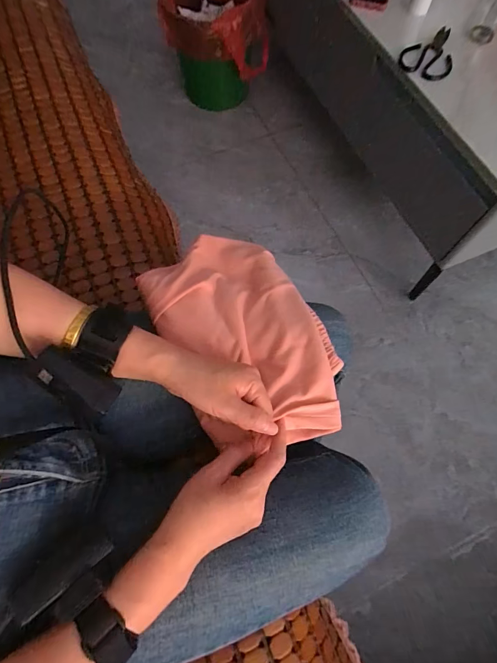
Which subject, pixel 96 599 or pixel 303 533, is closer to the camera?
pixel 96 599

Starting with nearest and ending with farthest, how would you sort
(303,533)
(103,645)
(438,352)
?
(103,645) → (303,533) → (438,352)

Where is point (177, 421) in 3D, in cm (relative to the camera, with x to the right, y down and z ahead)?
(-7.9, 10.0, 39.9)

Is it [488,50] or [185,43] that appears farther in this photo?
[185,43]

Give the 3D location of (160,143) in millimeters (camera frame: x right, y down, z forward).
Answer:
(-288, -613, 1170)

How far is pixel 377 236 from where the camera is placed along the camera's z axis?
101.5 cm

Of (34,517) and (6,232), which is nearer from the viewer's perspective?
(34,517)

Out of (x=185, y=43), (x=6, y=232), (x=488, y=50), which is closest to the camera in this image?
(x=6, y=232)

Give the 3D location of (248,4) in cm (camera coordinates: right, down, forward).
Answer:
(-0.1, -82.1, 90.0)

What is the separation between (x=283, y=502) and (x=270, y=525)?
0.083ft

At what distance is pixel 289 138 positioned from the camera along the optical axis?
1093 millimetres

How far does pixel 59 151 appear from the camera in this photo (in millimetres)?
571

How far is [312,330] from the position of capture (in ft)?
1.276

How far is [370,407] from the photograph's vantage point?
846 millimetres

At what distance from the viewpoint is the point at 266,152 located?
3.607 ft

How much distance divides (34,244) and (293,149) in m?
0.847

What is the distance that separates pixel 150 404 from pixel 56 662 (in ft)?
0.672

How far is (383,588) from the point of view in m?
0.722

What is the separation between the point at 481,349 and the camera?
34.72 inches

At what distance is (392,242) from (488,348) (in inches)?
14.32

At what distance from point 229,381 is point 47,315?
0.168 m

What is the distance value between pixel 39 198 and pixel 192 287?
0.318 m

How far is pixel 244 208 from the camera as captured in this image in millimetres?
1038
